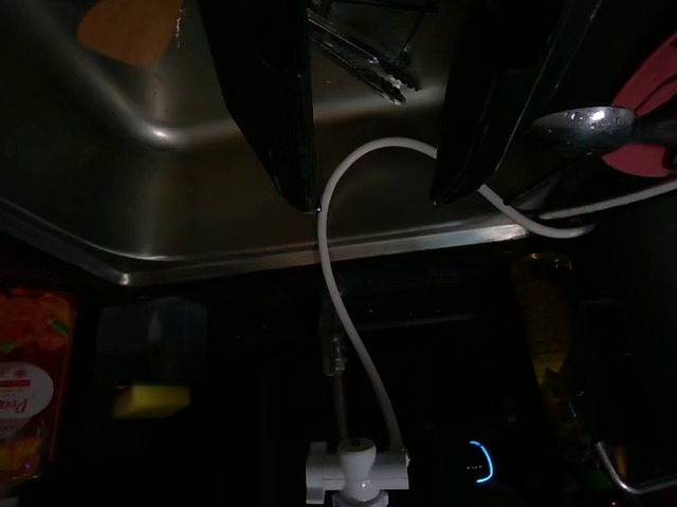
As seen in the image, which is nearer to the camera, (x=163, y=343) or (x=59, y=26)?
(x=59, y=26)

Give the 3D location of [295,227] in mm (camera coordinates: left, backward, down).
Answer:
(50, -510, -40)

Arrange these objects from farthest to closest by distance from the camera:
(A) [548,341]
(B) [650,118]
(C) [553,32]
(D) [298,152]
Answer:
(A) [548,341]
(B) [650,118]
(D) [298,152]
(C) [553,32]

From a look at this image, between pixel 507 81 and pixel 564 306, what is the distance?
0.503 metres

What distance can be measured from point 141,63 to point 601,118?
0.455 m

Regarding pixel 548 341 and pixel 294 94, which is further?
pixel 548 341

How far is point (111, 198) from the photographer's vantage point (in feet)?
1.555

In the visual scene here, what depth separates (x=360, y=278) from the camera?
0.535m

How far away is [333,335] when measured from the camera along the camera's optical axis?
48.5 centimetres

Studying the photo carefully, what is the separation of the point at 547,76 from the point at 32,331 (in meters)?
0.537

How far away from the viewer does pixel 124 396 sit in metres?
0.497

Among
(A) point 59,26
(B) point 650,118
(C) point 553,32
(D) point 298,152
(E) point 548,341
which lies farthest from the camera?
(E) point 548,341

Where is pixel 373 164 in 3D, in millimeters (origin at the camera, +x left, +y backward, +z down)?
(-48, -526, -122)

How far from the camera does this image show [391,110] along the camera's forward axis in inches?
20.83

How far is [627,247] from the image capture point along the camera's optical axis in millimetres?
389

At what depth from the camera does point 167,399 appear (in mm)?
510

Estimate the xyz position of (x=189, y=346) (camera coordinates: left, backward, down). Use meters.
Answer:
(0.189, -0.534, 0.112)

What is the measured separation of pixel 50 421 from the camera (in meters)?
0.439

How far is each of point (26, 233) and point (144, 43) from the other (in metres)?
0.231

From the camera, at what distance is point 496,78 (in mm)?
68

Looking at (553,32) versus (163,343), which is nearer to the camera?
(553,32)

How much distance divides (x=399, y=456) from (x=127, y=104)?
0.491 m

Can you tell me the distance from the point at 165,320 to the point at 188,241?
4.27 inches
